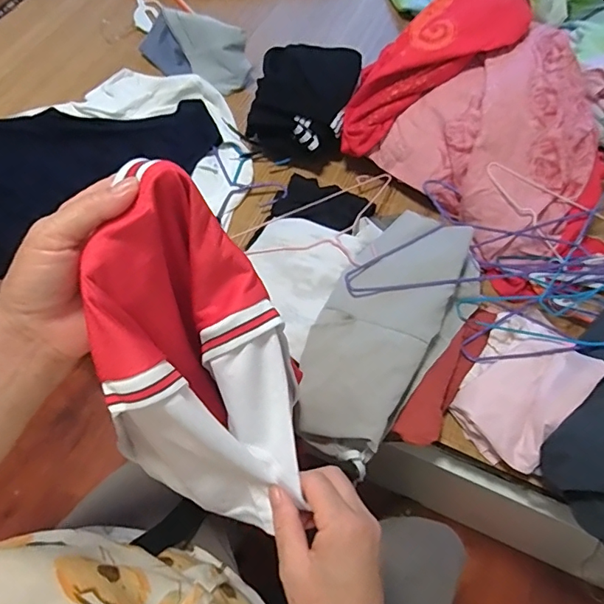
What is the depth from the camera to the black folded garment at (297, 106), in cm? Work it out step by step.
Edges: (313, 45), (281, 160)
Physical size parallel to the image plane ~ 21.9 cm
Apparent size = sqrt((313 - 281)**2 + (160 - 45)**2) = 119 px
Focal length ~ 480 px
Distance from the camera = focal length * physical size / apparent size = 480 * 21.9 / 119 = 88.3 cm
